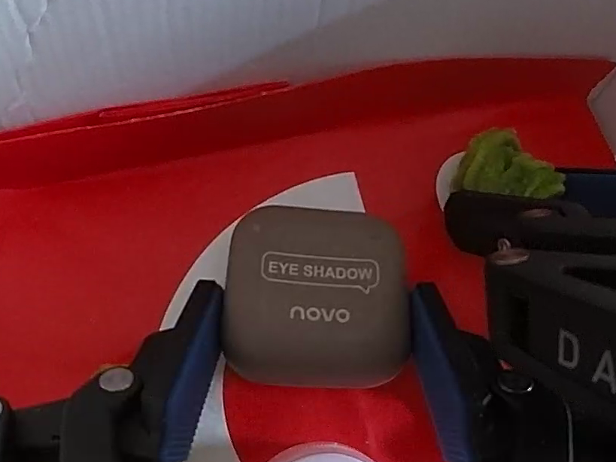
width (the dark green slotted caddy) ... Not in frame.
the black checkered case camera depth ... No black checkered case in view.
